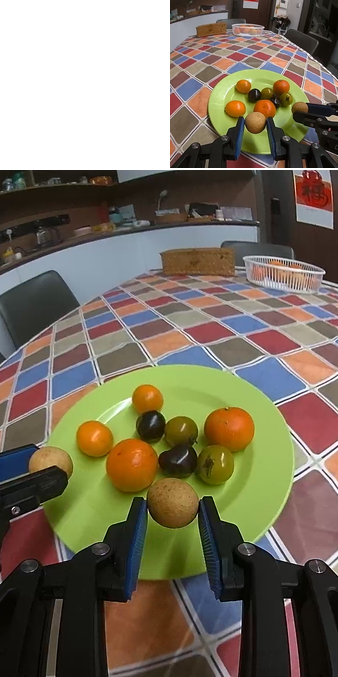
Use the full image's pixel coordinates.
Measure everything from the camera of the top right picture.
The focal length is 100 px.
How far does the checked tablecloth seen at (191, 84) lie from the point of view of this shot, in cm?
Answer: 24.5 centimeters
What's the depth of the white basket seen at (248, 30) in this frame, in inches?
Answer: 25.9 inches
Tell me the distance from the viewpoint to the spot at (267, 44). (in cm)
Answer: 56.1 centimeters
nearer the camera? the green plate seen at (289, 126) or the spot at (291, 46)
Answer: the green plate seen at (289, 126)
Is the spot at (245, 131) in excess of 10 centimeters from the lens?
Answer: yes
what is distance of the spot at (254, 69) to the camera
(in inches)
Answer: 11.2 inches
